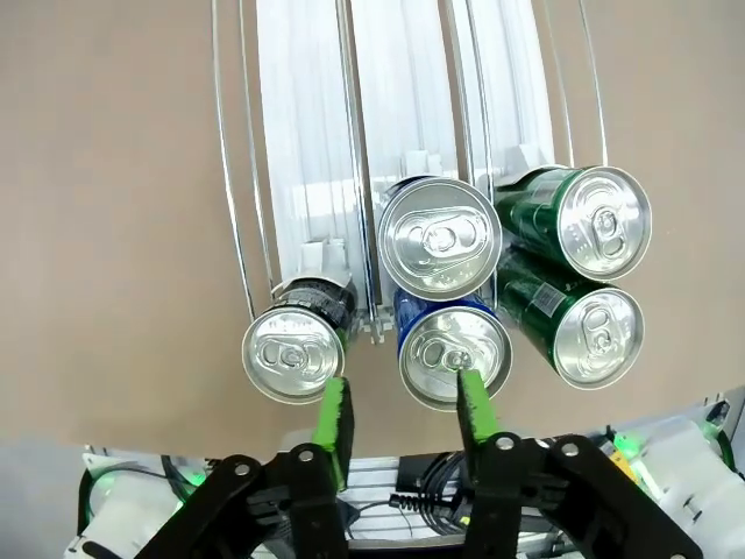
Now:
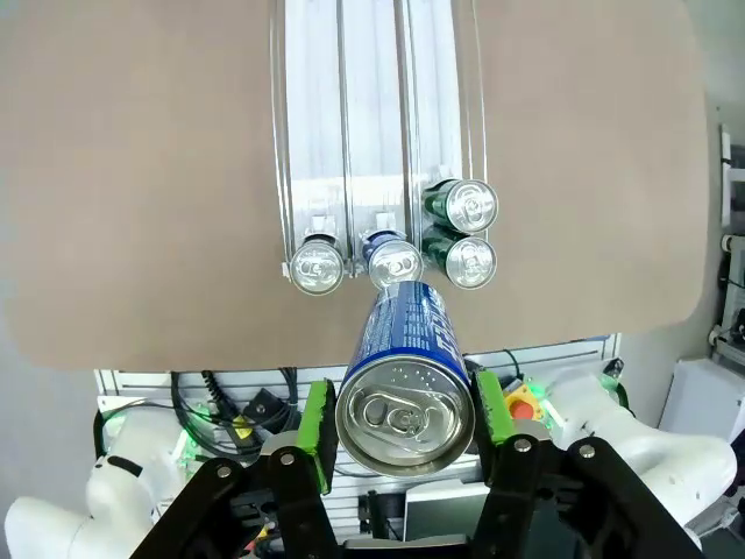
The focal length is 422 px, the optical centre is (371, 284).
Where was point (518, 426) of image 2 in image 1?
on the gripper
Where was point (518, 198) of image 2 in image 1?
hidden
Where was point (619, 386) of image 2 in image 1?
[722, 434]
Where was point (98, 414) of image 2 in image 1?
[85, 473]
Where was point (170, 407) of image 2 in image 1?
[162, 475]
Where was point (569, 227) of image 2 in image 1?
[702, 242]
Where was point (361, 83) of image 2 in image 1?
[377, 18]
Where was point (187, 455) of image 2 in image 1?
hidden
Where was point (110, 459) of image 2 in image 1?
[85, 545]
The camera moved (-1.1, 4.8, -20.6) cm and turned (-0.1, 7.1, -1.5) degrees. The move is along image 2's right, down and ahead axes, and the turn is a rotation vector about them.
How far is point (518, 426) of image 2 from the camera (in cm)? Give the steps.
Match in image 1: it moves with the camera, so can't triangulate
Estimated depth ≈ 11.5 cm
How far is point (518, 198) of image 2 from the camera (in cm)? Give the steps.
Match in image 1: hidden, so can't triangulate
Estimated depth ≈ 52.9 cm
